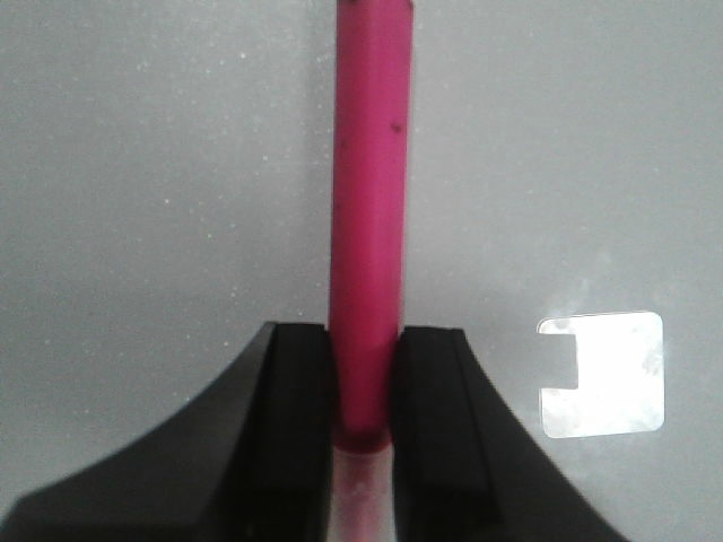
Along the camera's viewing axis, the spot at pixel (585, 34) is 12.7 cm out.
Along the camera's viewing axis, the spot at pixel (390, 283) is 10.5 cm out.
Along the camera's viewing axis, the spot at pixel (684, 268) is 13.5 cm out.
